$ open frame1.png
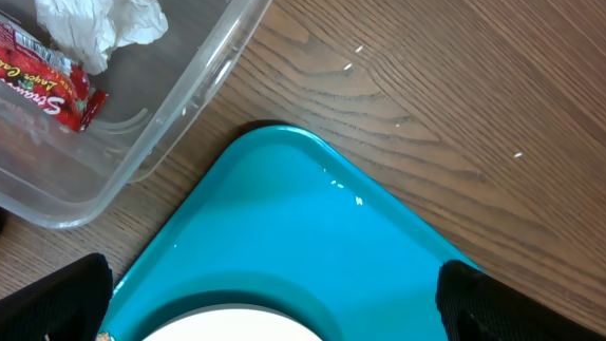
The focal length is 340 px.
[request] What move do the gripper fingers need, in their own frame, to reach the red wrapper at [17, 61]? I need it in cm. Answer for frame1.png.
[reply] Should be 14.3 centimetres to the left, 3.4 centimetres up and 12.1 centimetres forward.
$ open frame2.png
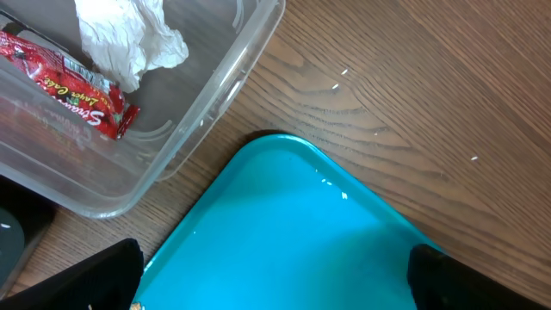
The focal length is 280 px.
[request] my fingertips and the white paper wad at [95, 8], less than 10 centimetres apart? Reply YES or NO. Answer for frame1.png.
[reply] NO
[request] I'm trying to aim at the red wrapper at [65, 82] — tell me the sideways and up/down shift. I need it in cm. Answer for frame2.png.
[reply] Move 14.3 centimetres to the left and 3.4 centimetres up.
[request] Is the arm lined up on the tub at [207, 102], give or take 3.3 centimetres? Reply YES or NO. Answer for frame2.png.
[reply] NO
